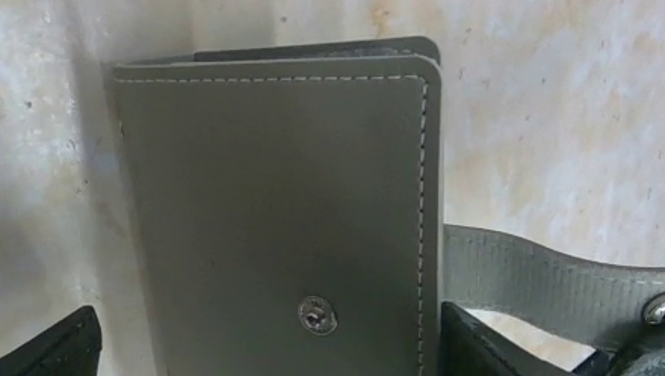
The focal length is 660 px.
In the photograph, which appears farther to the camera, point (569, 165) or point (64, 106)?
point (569, 165)

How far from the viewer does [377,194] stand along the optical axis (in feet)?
0.410

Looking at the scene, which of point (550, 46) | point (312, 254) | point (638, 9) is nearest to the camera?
point (312, 254)

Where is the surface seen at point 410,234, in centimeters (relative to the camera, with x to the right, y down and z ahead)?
(1.4, 0.9, 12.4)

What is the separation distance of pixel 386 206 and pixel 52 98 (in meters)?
0.080

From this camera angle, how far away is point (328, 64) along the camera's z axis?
124 mm

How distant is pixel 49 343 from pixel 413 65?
0.081 m

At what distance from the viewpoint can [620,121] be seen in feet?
1.185

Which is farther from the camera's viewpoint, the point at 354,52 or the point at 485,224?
the point at 485,224

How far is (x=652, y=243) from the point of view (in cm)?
42.9

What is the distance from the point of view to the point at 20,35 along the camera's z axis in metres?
0.137

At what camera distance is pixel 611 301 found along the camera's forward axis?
0.137 m

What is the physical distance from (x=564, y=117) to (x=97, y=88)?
23.0 cm

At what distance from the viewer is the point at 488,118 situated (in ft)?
0.892

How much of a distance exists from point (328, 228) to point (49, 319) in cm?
7.5

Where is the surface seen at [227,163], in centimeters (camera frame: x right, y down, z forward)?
(-2.3, -0.5, 13.9)

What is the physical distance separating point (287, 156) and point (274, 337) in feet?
0.140

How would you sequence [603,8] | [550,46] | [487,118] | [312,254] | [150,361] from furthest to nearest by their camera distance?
1. [603,8]
2. [550,46]
3. [487,118]
4. [150,361]
5. [312,254]

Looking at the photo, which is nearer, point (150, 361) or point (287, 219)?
point (287, 219)

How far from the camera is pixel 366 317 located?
133 millimetres

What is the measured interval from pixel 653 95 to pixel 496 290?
0.950ft

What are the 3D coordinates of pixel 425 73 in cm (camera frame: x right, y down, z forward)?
(1.6, -2.0, 11.7)

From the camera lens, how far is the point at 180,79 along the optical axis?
14.0 centimetres
